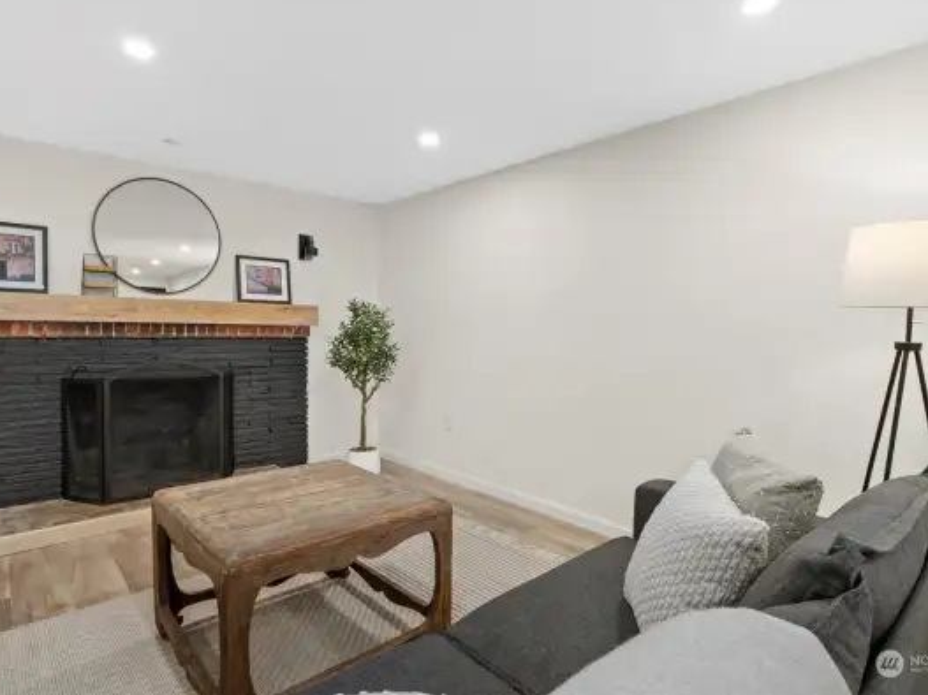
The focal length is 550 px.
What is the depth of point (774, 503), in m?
1.393
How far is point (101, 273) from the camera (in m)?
3.543
